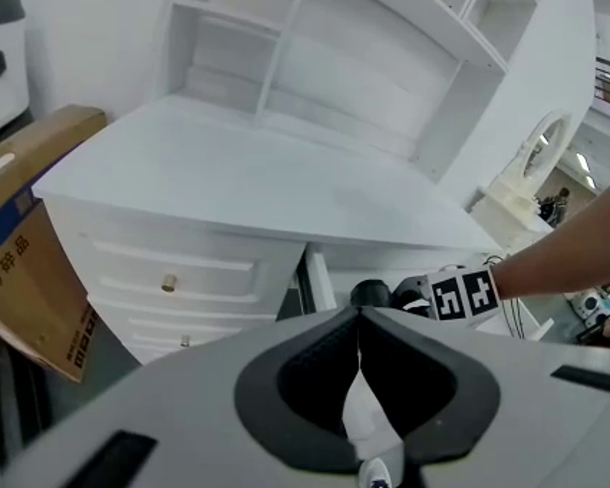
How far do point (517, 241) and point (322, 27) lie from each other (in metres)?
1.491

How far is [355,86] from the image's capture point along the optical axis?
2.074ft

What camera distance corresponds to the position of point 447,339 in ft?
0.217

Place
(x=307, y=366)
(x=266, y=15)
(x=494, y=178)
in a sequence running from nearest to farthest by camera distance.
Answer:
(x=307, y=366) → (x=266, y=15) → (x=494, y=178)

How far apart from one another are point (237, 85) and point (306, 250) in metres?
0.611

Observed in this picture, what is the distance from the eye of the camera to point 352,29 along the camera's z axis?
48.2 cm

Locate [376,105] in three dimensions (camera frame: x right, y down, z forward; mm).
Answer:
(260, -531, 689)

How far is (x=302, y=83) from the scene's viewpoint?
617 mm

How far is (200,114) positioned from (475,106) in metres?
0.909

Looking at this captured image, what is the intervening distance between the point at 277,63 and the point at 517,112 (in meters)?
1.322

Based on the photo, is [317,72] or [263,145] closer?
[263,145]

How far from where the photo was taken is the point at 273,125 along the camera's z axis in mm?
571

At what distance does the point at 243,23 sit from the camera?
451 mm

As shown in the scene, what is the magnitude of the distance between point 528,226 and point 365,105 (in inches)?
47.94

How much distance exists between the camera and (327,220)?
1.136 ft

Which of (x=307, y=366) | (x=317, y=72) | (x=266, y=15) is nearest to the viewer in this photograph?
(x=307, y=366)

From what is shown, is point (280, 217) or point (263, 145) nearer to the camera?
point (280, 217)

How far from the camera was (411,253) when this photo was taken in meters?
0.456

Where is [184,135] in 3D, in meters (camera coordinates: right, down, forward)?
(-0.248, -0.201, 0.385)

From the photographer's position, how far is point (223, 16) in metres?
0.430

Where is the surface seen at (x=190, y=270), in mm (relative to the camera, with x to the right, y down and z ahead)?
(-175, 44, 331)

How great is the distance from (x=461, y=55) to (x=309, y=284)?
37.54 inches
